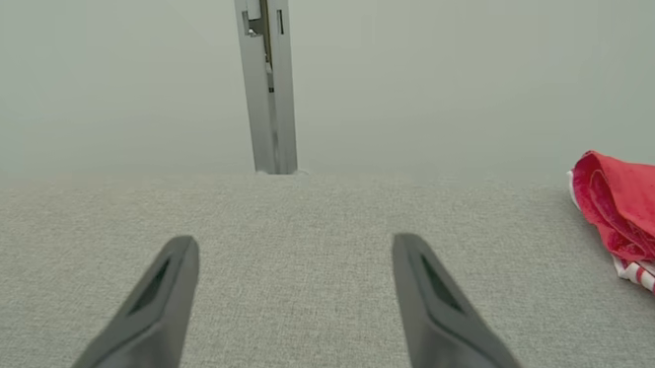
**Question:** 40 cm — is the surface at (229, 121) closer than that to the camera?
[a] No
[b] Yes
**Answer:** [a] No

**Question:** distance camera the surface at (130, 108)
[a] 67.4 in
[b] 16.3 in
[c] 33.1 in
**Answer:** [c] 33.1 in

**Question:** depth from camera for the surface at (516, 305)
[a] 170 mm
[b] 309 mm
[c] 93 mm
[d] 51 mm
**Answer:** [b] 309 mm

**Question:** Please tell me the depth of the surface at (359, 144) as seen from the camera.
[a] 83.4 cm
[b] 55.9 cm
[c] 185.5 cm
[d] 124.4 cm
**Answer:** [a] 83.4 cm

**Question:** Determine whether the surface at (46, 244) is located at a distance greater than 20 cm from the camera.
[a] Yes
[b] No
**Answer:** [a] Yes

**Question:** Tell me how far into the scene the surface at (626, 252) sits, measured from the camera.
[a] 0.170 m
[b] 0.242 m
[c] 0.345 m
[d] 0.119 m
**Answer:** [c] 0.345 m

